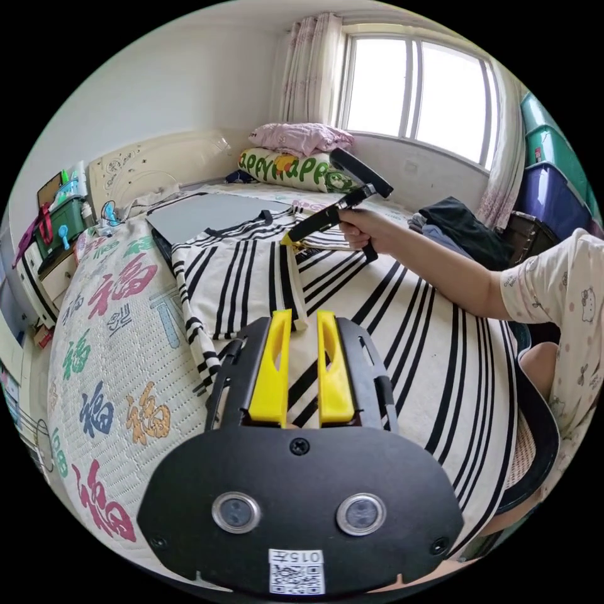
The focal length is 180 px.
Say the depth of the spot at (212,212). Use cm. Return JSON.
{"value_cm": 69.9}
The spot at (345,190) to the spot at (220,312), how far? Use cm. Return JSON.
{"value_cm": 181.2}
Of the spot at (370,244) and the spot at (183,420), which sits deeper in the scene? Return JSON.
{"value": "spot at (370,244)"}
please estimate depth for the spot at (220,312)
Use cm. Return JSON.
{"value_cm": 27.4}
